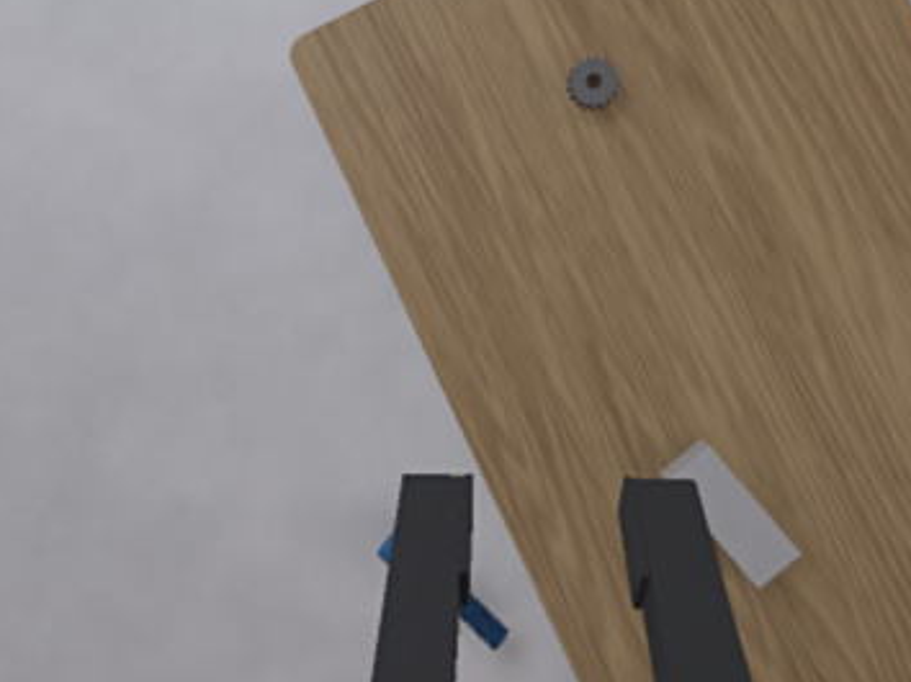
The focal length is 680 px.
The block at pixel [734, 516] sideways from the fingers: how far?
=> 95 mm to the right
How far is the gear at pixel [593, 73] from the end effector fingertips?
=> about 228 mm
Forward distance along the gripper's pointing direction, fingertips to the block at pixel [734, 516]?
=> about 101 mm
